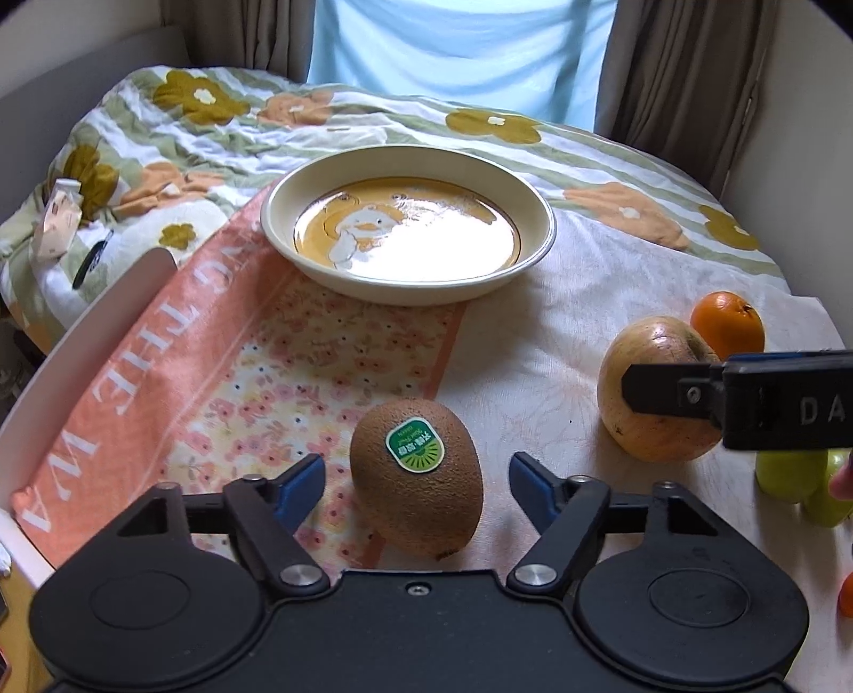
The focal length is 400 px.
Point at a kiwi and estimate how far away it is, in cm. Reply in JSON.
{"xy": [419, 494], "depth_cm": 13.2}
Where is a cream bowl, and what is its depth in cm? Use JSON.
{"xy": [300, 188], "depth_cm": 27.2}
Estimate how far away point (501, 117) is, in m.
0.952
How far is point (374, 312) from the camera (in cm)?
22.7
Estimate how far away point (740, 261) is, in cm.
64.7
